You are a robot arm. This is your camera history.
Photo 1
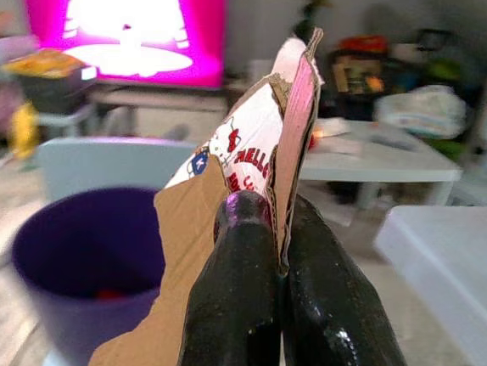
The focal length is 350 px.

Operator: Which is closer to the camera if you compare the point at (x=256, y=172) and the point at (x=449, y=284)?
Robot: The point at (x=256, y=172)
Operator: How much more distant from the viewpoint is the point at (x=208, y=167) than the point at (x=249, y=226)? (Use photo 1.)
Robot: About 9.1cm
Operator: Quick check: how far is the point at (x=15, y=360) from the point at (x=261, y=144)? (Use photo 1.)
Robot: About 111.2cm
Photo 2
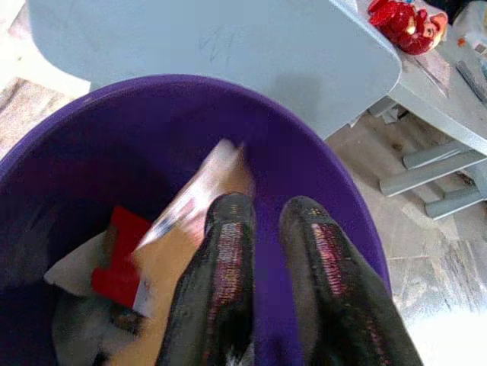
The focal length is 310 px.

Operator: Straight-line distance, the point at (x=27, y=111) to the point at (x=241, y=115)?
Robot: About 64.1cm
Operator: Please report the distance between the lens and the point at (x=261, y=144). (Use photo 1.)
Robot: About 13.9cm
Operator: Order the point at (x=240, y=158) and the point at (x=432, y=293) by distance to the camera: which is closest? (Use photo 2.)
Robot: The point at (x=240, y=158)
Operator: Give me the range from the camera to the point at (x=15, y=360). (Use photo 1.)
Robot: About 92.9cm
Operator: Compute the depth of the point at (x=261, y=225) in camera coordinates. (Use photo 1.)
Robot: About 7.4cm
